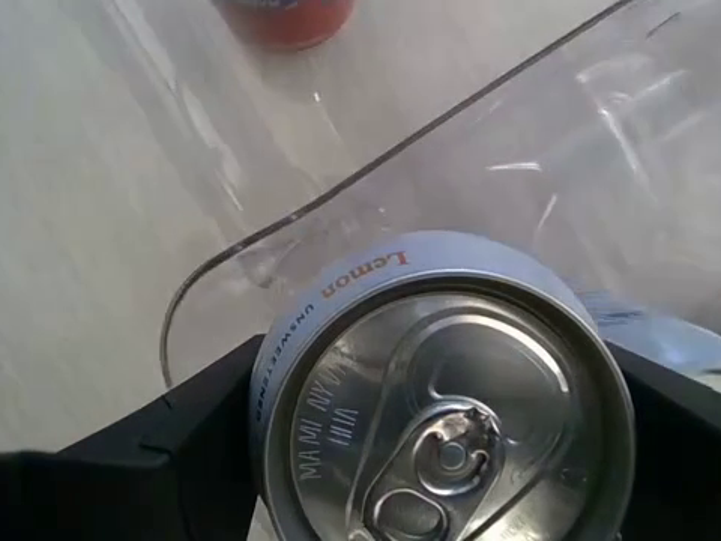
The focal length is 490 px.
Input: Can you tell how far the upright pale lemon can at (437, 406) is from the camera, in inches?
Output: Relative to the camera, the upright pale lemon can at (437, 406) sits at a depth of 2.9 inches.
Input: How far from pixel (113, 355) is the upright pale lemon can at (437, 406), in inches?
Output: Measured in 3D, the distance from the upright pale lemon can at (437, 406) to pixel (113, 355) is 8.7 inches.
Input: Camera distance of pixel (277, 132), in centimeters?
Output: The range from the camera to pixel (277, 132) is 23.2 centimeters.
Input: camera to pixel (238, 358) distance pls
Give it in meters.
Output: In this image, the depth of pixel (238, 358) is roughly 0.092 meters.
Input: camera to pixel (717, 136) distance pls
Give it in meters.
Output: Seen from the camera, pixel (717, 136) lies at a depth of 0.238 meters.
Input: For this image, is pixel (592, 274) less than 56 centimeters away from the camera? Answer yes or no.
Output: Yes.
